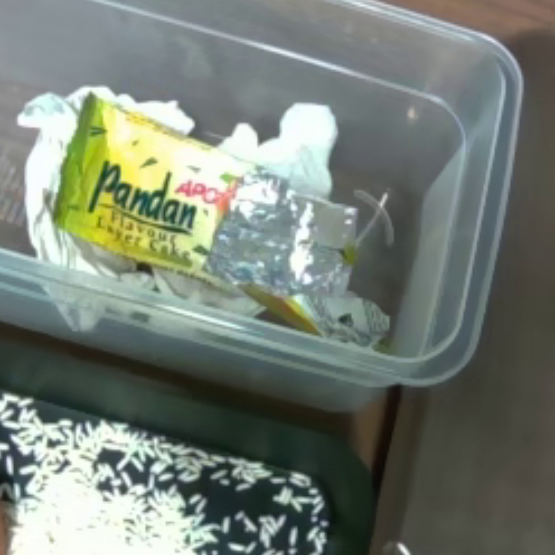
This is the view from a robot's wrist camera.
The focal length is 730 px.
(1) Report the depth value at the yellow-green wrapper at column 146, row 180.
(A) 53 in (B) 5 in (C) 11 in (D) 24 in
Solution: (C)
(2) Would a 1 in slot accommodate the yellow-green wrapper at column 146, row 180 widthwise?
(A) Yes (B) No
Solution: (B)
